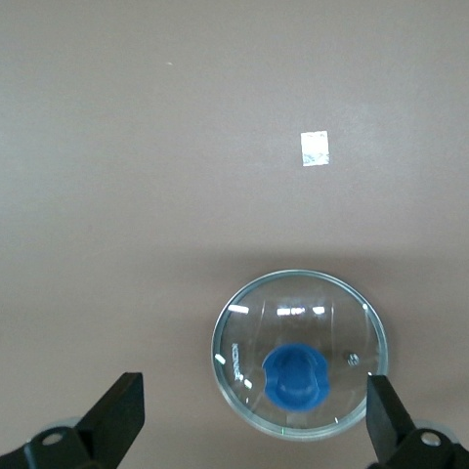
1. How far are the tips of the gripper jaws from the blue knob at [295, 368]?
About 17.1 centimetres.
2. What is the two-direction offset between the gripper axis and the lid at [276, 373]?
To line the gripper up with the lid at [276, 373] in its own frame, it should move 0.6 centimetres to the right and 6.8 centimetres down.
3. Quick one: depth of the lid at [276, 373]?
The depth is 32.5 centimetres.
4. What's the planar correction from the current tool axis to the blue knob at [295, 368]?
The alignment correction needed for the blue knob at [295, 368] in the gripper's own frame is 2.3 centimetres to the right and 6.4 centimetres down.
